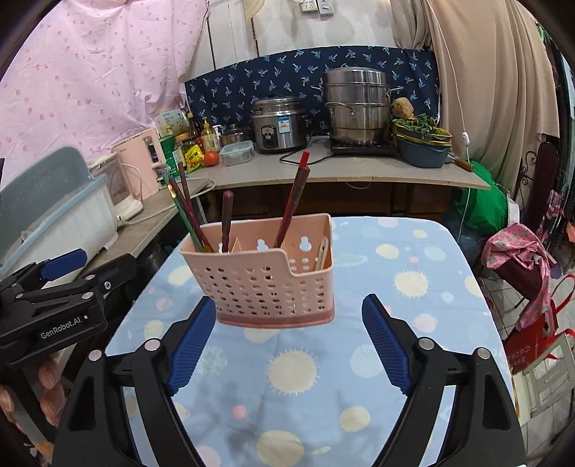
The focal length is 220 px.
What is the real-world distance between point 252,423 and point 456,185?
0.837m

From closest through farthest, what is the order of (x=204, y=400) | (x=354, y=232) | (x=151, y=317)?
(x=204, y=400)
(x=151, y=317)
(x=354, y=232)

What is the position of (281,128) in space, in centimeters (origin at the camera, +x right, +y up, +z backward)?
(-3.0, 48.3, -86.7)

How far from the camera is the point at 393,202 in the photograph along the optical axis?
811 mm

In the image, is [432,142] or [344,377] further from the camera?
[432,142]

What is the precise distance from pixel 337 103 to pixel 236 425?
94.1cm

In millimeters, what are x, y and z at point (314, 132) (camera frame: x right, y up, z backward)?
(147, 618, -1156)

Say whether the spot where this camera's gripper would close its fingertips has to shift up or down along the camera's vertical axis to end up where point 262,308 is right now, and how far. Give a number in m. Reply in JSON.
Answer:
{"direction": "down", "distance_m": 0.054}

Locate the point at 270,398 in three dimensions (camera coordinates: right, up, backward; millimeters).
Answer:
(-23, -193, -225)

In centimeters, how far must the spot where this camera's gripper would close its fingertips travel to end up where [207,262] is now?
15.5

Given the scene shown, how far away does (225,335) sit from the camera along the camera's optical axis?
30.9 cm

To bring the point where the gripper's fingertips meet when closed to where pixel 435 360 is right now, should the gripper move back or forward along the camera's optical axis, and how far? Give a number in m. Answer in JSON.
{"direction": "back", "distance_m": 0.071}

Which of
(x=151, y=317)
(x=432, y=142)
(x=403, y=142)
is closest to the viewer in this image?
(x=151, y=317)

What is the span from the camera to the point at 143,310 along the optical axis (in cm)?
36.1

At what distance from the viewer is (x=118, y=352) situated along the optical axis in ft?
0.914

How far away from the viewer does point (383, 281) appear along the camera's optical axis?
34.8 centimetres

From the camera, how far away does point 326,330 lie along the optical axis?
0.962ft

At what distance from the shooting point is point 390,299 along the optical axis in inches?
12.42

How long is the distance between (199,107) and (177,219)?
848 millimetres

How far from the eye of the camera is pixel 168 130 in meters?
0.865

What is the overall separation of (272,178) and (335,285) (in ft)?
1.540

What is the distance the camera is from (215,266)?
252mm

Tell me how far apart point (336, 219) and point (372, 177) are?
244mm

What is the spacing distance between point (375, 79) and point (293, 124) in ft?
1.334

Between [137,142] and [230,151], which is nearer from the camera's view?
[137,142]

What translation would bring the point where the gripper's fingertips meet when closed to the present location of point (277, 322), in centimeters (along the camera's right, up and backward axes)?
(-1.8, -8.0, -17.7)

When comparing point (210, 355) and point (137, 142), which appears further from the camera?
point (137, 142)
